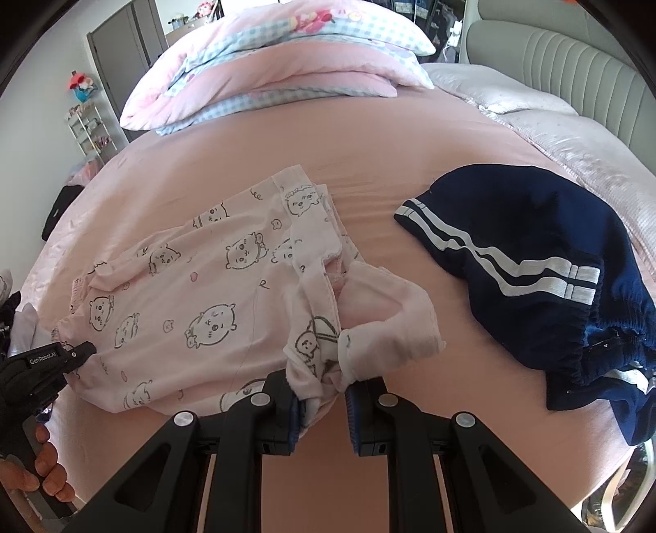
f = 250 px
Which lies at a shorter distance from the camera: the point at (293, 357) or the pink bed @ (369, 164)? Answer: point at (293, 357)
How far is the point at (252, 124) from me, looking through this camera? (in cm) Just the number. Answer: 55
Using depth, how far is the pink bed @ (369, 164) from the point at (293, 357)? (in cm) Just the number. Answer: 30
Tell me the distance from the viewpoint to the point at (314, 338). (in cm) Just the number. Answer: 9
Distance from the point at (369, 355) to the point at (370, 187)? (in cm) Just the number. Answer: 24
